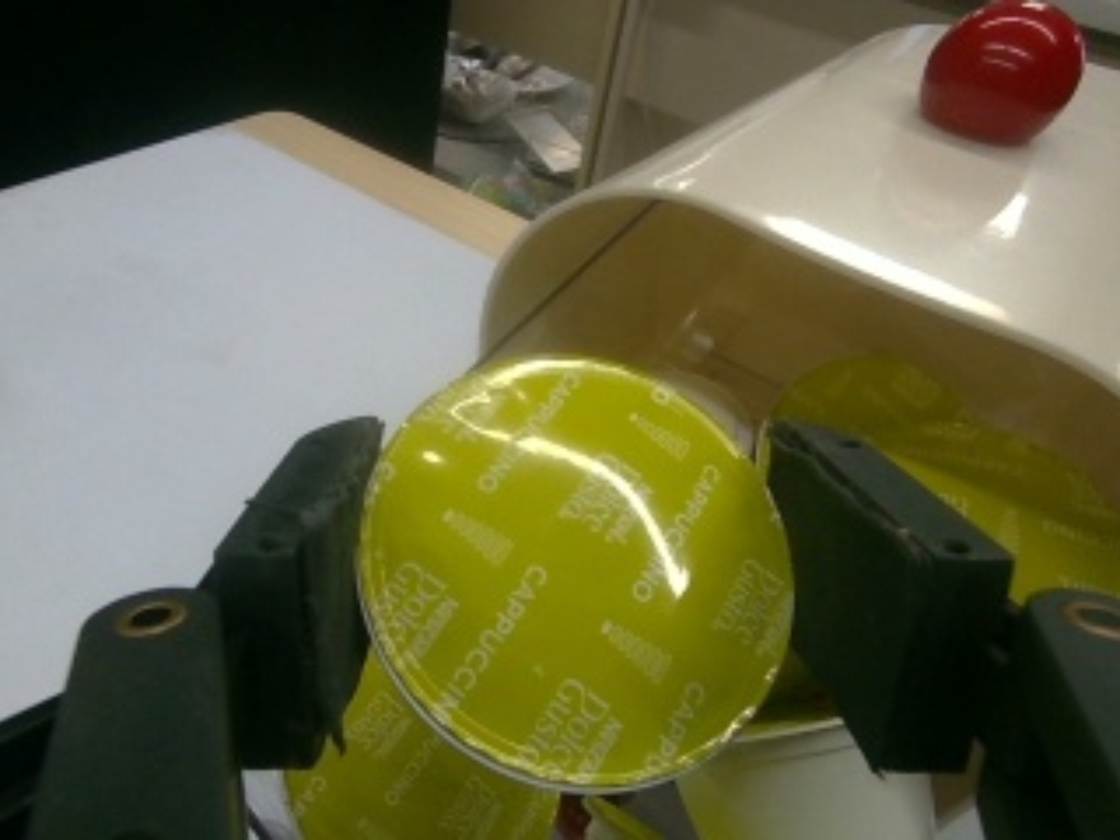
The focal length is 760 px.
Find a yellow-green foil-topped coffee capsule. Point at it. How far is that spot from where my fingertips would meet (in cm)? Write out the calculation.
Where the fingertips would meet: pixel (562, 478), depth ≈ 11.2 cm
Yellow-green foil-topped coffee capsule: pixel (579, 575), depth ≈ 8.6 cm
Ahead = object depth - fingertip depth = 8.6 - 11.2 = -2.6 cm
Right of the fingertips ≈ 0.0 cm
Down from the fingertips ≈ 0.9 cm
Straight-line distance = √(ahead² + right² + down²) = √((-2.6)² + 0.0² + 0.9²) = 2.8 cm
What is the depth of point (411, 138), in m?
1.466
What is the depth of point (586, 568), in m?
0.086
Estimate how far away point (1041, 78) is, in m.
0.136
